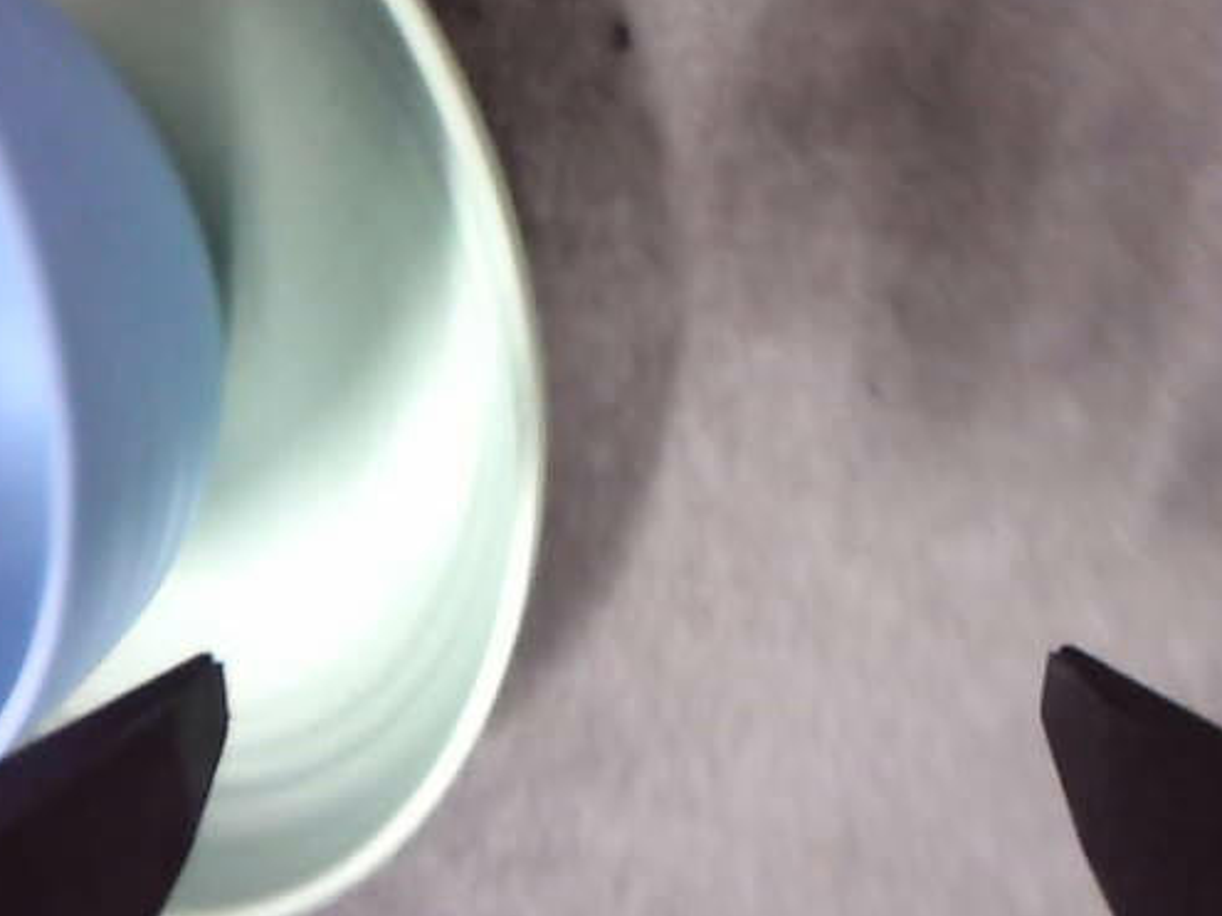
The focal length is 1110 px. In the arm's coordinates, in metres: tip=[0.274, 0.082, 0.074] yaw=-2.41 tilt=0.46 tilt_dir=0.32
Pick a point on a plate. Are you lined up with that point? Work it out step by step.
Plate: pixel (418, 499)
Spot straight below the gripper: (774, 558)
Error right in the picture ≈ -0.061 m
Error up in the picture ≈ 0.002 m
Picture right, in the arm's axes = (cos(yaw), sin(yaw)) = (cos(-2.41), sin(-2.41)) = (-0.744, -0.668)
Picture up, in the arm's axes = (-sin(yaw), cos(yaw)) = (0.668, -0.744)
Move = error right × picture right + error up × picture up = -0.061 × (-0.744, -0.668) + 0.002 × (0.668, -0.744) = (0.047, 0.039) m
Goal = tip + move = (0.274, 0.082) + (0.047, 0.039) = (0.321, 0.121) m
Length of the move = √(0.047² + 0.039²) = 0.061 m
Lined up (within 0.02 m)? 0.061 ≥ 0.02, so no
